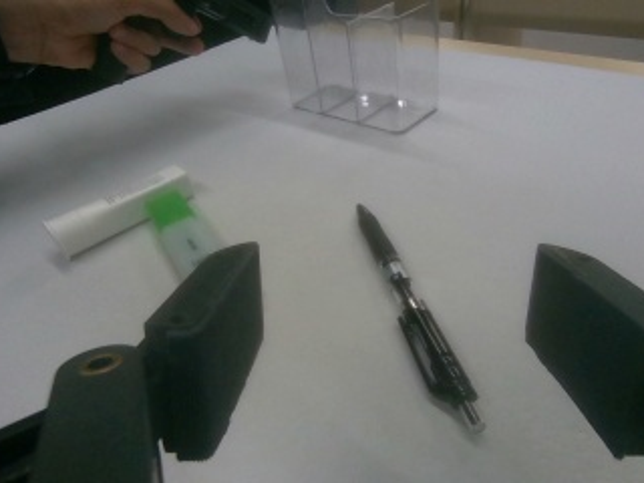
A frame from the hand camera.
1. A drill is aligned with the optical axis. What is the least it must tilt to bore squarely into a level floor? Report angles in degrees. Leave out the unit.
51
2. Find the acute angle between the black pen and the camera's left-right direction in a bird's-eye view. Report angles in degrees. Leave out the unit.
76
